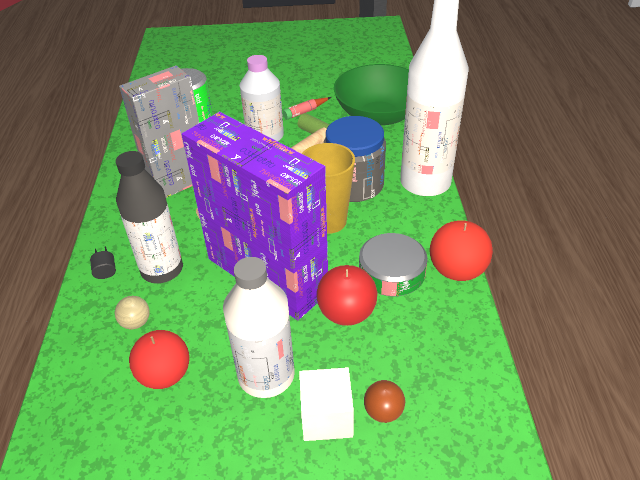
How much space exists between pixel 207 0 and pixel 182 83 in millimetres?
2809

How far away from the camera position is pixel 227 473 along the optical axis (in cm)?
61.4

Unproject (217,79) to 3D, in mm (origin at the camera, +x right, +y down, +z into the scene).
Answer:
(-192, -301, 1163)

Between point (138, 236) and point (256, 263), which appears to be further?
point (138, 236)

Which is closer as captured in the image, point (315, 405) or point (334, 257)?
point (315, 405)

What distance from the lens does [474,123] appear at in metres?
2.47

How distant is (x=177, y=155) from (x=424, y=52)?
14.59 inches

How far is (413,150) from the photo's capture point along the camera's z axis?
2.832 feet

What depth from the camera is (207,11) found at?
3.28 metres

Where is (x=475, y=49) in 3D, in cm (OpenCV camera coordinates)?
(72.7, -89.1, 290.4)

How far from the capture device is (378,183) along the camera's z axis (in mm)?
889

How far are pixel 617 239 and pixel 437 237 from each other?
1462 mm

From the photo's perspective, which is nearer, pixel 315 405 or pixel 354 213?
pixel 315 405

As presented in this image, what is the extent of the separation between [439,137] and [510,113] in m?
1.82

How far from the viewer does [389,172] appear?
3.113 feet

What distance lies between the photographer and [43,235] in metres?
2.07

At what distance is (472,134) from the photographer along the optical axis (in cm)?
241.6
